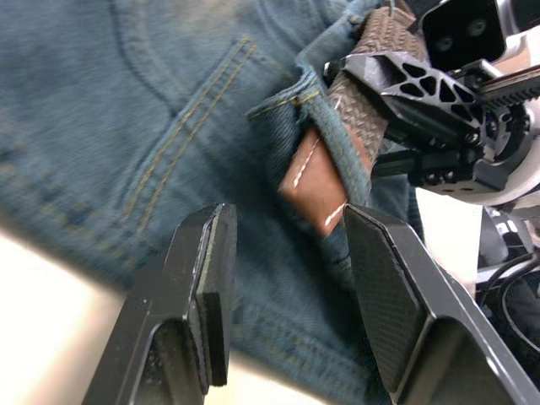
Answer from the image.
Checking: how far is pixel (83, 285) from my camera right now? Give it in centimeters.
Pixel (83, 285) is at a depth of 8.8cm.

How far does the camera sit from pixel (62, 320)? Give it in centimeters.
The range from the camera to pixel (62, 320) is 8.3cm.

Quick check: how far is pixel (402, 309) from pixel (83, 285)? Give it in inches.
Going straight from pixel (402, 309) to pixel (83, 285) covers 3.1in.

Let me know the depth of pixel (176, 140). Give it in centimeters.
In camera coordinates, pixel (176, 140) has a depth of 12.1cm.

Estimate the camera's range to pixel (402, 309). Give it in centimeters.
The range from the camera to pixel (402, 309) is 6.3cm.

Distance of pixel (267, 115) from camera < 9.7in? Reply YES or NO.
YES

